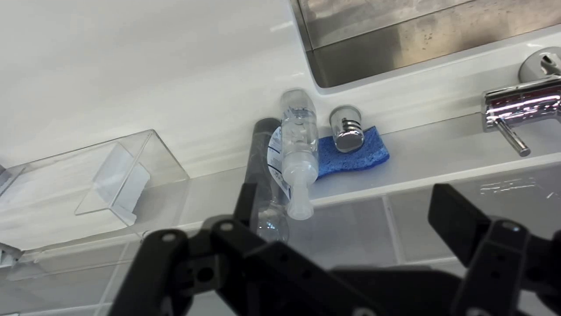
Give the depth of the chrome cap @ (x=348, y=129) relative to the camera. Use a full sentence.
Relative to the camera, the chrome cap @ (x=348, y=129) sits at a depth of 0.419 m.
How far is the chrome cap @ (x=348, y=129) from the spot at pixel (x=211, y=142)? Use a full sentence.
Measured in 3D, the distance from the chrome cap @ (x=348, y=129) to the spot at pixel (x=211, y=142) is 0.216 m.
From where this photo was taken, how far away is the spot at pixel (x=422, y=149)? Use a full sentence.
The distance between the lens and the spot at pixel (x=422, y=149) is 0.439 m.
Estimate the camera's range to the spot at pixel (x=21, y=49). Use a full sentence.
The camera is separated from the spot at pixel (x=21, y=49) by 0.420 m.
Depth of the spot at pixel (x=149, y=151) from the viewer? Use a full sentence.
The distance from the camera to the spot at pixel (x=149, y=151) is 0.510 m.
